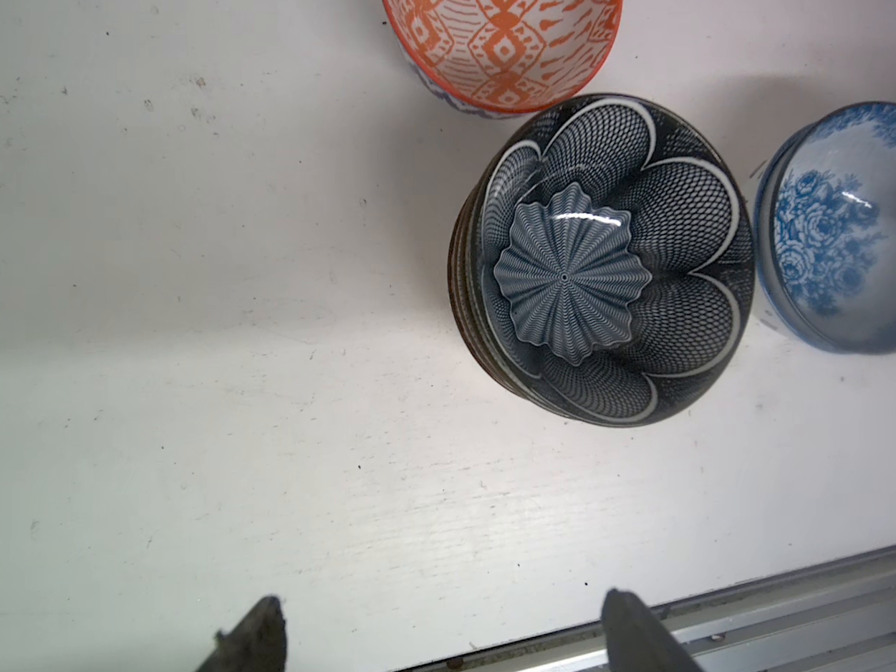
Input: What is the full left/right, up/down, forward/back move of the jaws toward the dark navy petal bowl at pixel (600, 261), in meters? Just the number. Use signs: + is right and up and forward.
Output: [+0.068, +0.021, +0.150]
